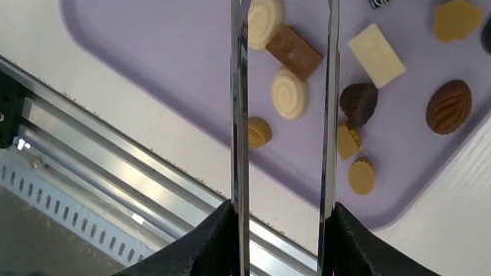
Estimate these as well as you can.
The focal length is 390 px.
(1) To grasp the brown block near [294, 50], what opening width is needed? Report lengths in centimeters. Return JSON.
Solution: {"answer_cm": 2}
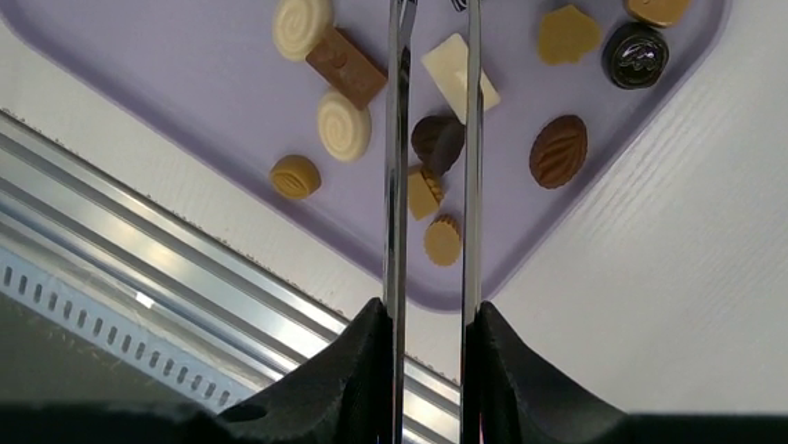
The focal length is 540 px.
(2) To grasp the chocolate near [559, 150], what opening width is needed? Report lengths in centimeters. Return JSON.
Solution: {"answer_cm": 3}
